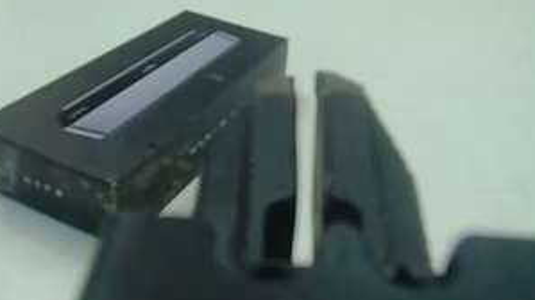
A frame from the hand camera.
Compute the real length of the box @ (113, 136).
(A) 2.6 inches
(B) 1.4 inches
(C) 4.8 inches
-> (C)
What depth does the camera see the box @ (113, 136) at?
(A) 12.8 inches
(B) 48.4 inches
(C) 24.9 inches
(D) 6.6 inches
-> (D)
